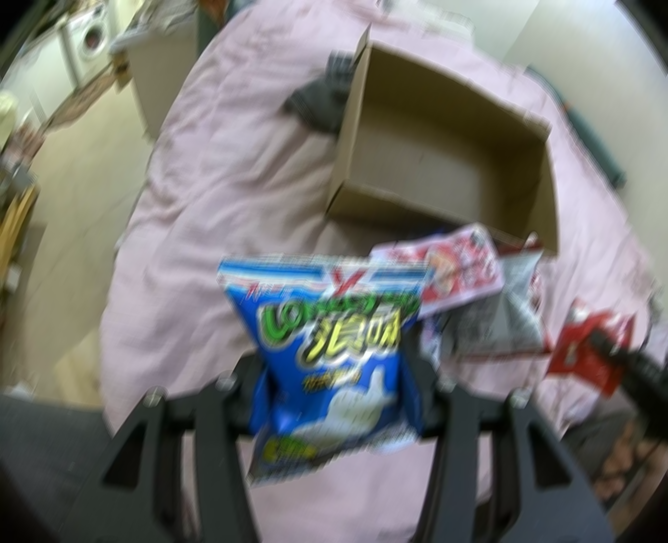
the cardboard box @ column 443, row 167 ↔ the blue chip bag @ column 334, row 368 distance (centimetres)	32
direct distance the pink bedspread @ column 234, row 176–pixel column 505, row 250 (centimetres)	29
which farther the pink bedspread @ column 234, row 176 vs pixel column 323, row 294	pink bedspread @ column 234, row 176
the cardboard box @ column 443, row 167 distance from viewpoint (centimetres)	31
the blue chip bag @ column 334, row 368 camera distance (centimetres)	8
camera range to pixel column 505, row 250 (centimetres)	20
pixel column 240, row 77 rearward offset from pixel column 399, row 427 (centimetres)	22
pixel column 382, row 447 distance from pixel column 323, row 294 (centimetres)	7
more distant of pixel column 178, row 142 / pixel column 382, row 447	pixel column 178, row 142
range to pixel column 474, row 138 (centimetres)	31
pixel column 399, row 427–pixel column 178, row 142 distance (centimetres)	35
